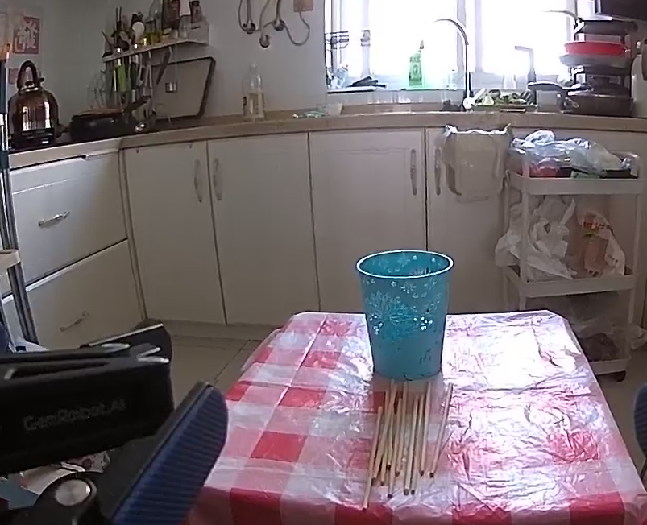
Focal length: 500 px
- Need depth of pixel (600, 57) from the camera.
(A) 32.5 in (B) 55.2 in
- (B)
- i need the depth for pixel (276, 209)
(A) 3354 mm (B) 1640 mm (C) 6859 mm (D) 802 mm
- (B)
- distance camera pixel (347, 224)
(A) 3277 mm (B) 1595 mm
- (B)
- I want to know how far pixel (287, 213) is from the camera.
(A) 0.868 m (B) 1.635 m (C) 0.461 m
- (B)
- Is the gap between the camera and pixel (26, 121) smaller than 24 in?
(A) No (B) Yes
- (A)
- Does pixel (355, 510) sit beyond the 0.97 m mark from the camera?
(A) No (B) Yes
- (A)
